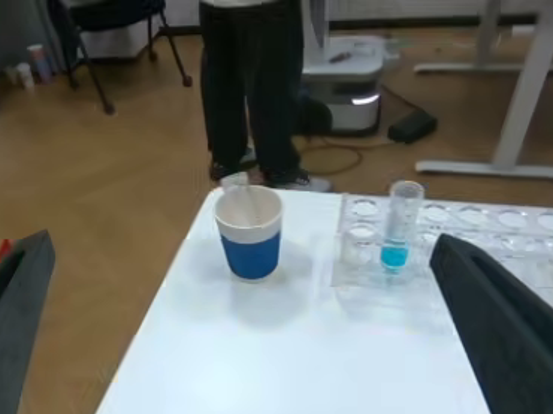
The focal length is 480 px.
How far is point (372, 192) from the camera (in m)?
1.806
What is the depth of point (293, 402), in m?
0.452
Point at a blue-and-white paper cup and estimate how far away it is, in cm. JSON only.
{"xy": [248, 209], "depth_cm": 54.3}
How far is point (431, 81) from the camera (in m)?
2.389
